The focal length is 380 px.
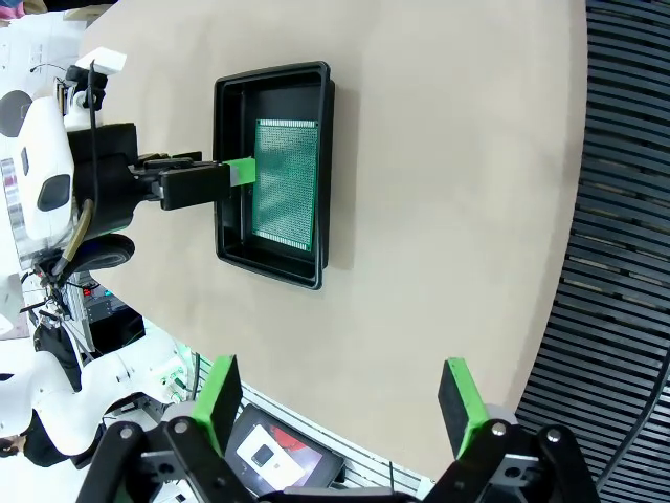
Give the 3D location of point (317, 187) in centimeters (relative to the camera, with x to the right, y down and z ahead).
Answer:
(-1.4, -5.9, 29.3)

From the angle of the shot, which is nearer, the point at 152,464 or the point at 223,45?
the point at 152,464

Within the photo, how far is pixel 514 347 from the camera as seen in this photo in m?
0.257

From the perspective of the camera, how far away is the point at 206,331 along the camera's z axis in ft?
1.641

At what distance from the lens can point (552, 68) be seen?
0.632ft

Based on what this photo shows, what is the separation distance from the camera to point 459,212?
0.260 m

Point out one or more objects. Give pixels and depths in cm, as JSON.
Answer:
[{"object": "slotted rack", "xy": [618, 262], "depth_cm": 18.3}]

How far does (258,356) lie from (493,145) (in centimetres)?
35.1

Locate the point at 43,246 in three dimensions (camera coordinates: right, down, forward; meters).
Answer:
(-0.207, -0.011, 0.209)

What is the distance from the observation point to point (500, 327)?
26.1 cm

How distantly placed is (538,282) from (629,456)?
0.528 feet

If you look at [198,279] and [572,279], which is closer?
[572,279]

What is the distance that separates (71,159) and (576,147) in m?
0.317

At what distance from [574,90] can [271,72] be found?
0.238 meters

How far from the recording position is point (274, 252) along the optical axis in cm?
37.6

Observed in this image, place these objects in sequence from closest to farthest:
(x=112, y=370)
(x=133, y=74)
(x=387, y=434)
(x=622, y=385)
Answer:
(x=622, y=385) → (x=387, y=434) → (x=133, y=74) → (x=112, y=370)

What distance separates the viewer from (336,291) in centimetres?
34.4

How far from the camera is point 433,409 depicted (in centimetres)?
31.2
